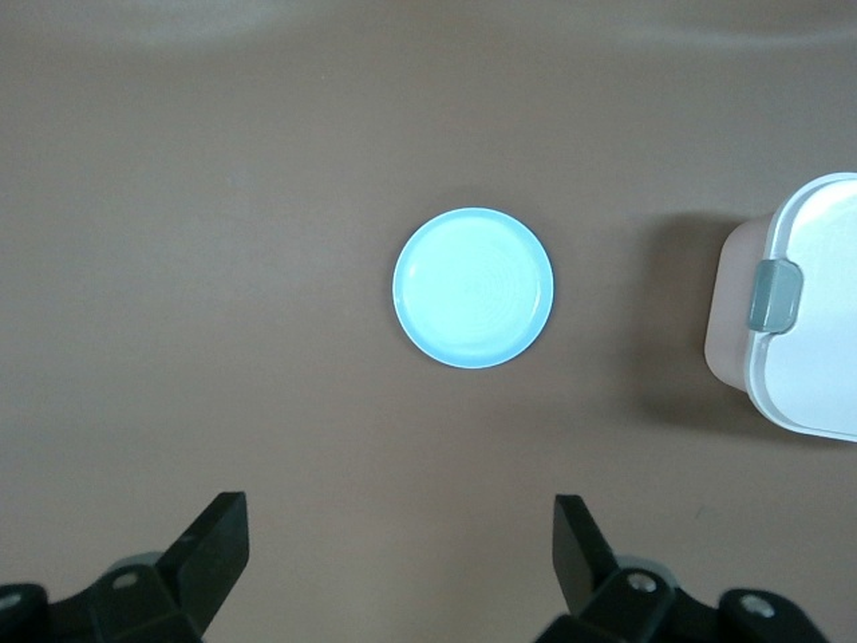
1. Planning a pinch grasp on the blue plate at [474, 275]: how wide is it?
About 7.3 inches across.
